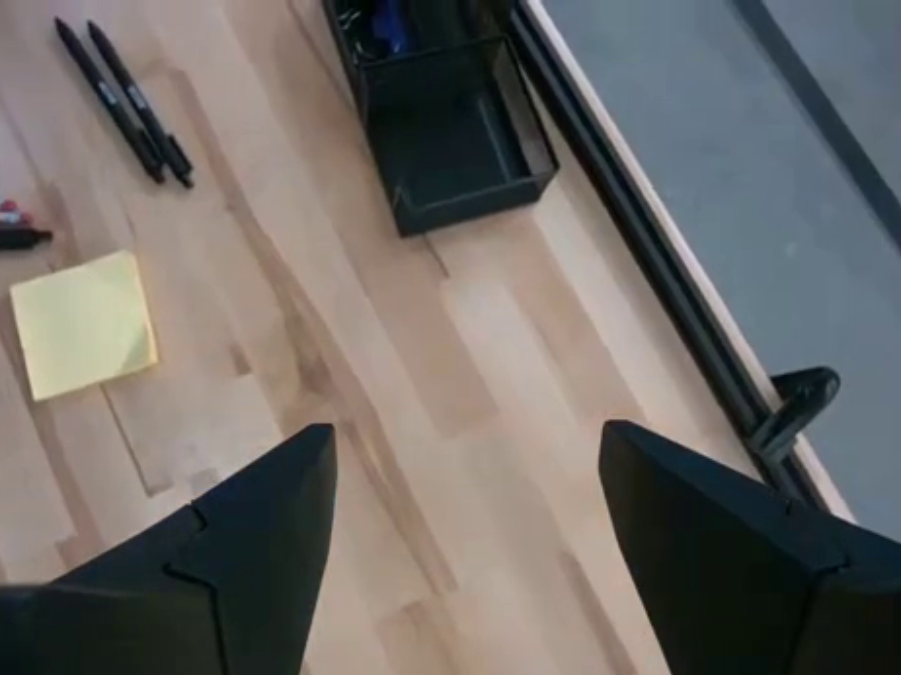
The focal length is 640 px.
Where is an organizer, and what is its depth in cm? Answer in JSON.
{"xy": [449, 116], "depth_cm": 45.2}
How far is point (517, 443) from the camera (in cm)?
41.1
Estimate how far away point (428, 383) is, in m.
0.41
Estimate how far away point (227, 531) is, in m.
0.07
